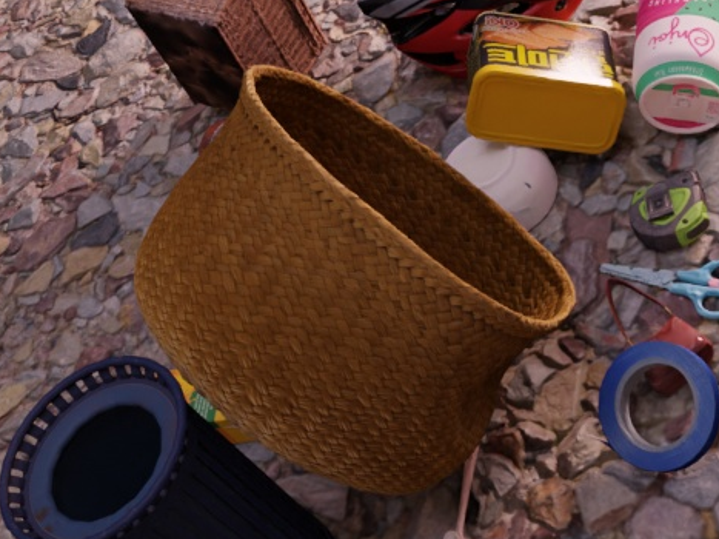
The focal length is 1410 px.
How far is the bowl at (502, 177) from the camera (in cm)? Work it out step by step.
Endpoints: (461, 141), (547, 213)
Actual size ≈ 9.8 cm
Apparent size = √((547 − 461)² + (213 − 141)²) = 112 px
Distance = focal length × actual size / apparent size = 1410 × 9.8 / 112 = 123.4 cm
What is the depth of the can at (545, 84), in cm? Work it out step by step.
Endpoints: (467, 96), (626, 96)
Actual size ≈ 13.8 cm
Apparent size = 626 − 467 = 159 px
Distance = focal length × actual size / apparent size = 1410 × 13.8 / 159 = 122.4 cm
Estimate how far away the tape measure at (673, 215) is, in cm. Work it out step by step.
Endpoints: (630, 224), (704, 194)
Actual size ≈ 6.5 cm
Apparent size = √((704 − 630)² + (224 − 194)²) = 80 px
Distance = focal length × actual size / apparent size = 1410 × 6.5 / 80 = 114.6 cm
